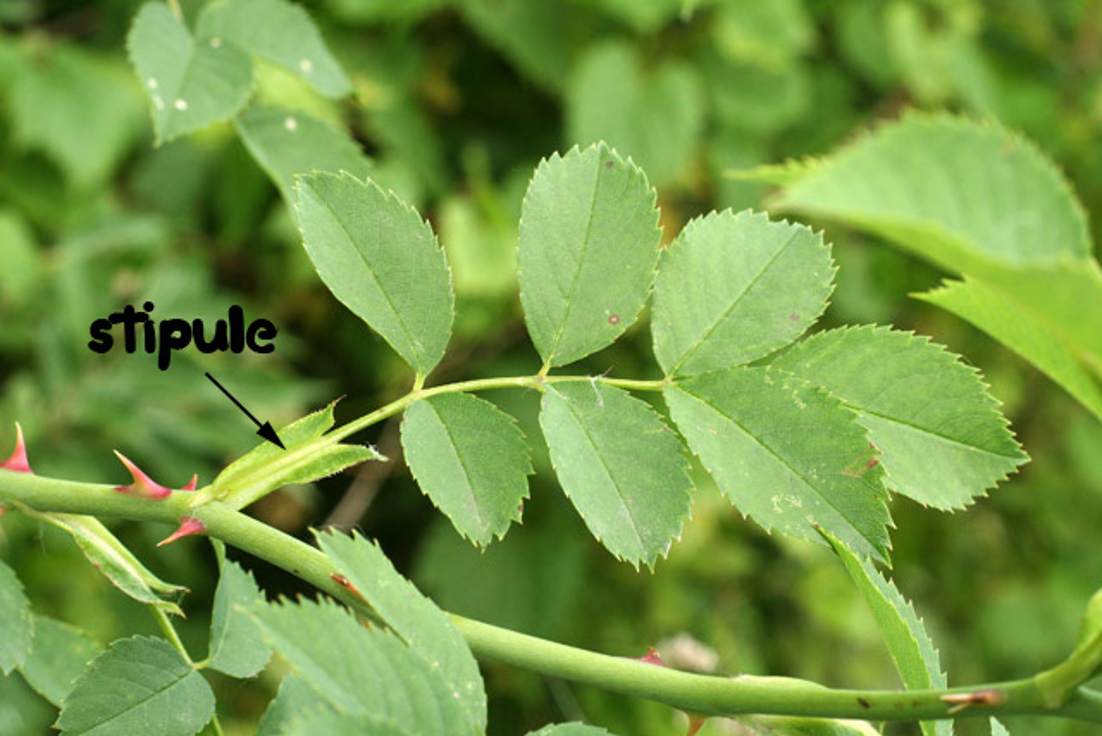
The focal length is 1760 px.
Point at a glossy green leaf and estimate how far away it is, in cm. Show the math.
Location: (913, 411)
Opposite edges: (815, 335), (1002, 480)
Size in pixels = √((1002 - 815)² + (480 - 335)²) = 237 px
Actual size ≈ 2.6 cm
Depth = focal length × actual size / size in pixels = 1760 × 2.6 / 237 = 19.3 cm
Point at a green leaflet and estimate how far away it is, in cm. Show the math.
Location: (946, 193)
Opposite edges: (763, 173), (1083, 214)
Size in pixels = √((1083 - 763)² + (214 - 173)²) = 323 px
Actual size ≈ 2.6 cm
Depth = focal length × actual size / size in pixels = 1760 × 2.6 / 323 = 14.2 cm
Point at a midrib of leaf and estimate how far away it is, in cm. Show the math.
Location: (581, 262)
Opposite edges: (550, 364), (600, 157)
Size in pixels = √((600 - 550)² + (364 - 157)²) = 213 px
Actual size ≈ 2.3 cm
Depth = focal length × actual size / size in pixels = 1760 × 2.3 / 213 = 19.0 cm
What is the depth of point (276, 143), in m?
0.240
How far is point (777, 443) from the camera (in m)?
0.186
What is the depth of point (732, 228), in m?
0.197
